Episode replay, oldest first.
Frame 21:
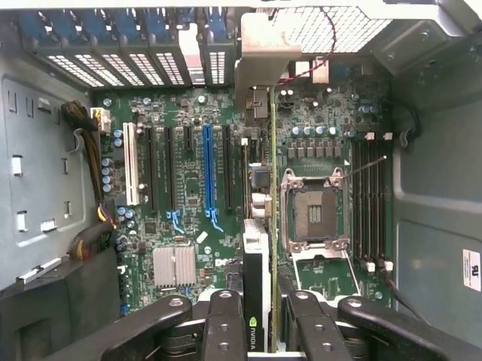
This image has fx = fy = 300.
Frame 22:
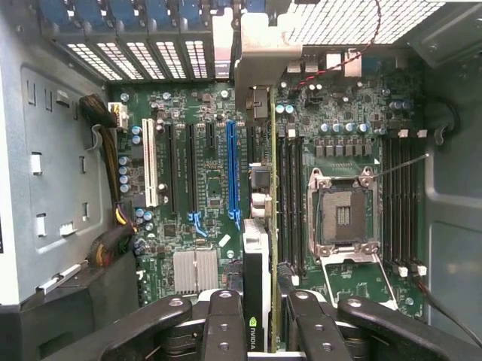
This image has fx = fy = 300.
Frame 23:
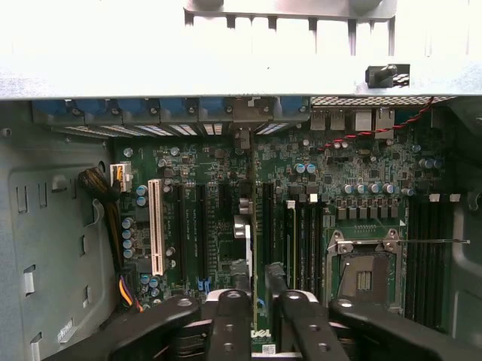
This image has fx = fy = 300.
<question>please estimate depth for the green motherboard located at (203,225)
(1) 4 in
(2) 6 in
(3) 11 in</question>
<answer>(3) 11 in</answer>
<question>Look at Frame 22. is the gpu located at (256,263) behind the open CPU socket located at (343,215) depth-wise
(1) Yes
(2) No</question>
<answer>(2) No</answer>
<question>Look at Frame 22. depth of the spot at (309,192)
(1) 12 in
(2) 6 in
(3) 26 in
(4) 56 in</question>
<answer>(1) 12 in</answer>
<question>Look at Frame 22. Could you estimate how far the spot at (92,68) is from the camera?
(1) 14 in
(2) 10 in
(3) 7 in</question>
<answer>(2) 10 in</answer>
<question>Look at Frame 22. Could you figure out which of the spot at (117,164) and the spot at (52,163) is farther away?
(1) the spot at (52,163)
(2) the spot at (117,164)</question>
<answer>(2) the spot at (117,164)</answer>
